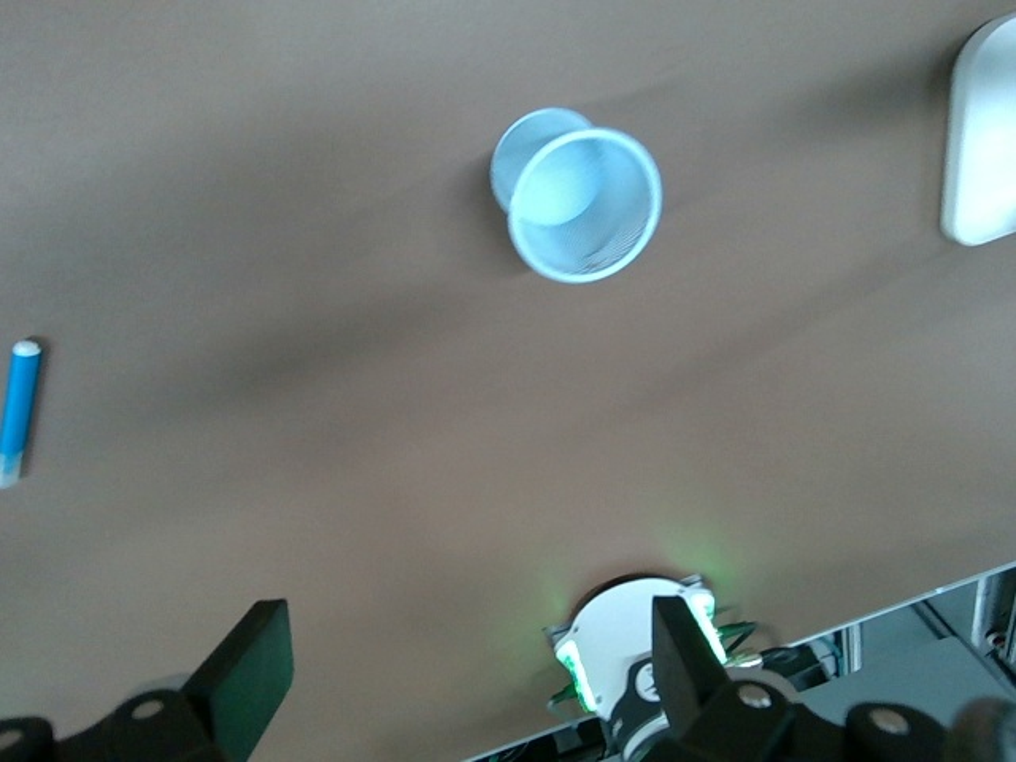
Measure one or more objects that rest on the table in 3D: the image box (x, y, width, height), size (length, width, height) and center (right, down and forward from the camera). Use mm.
1. light blue plastic cup: [491, 108, 171, 175]; [90, 88, 97]; [38, -123, 395] mm

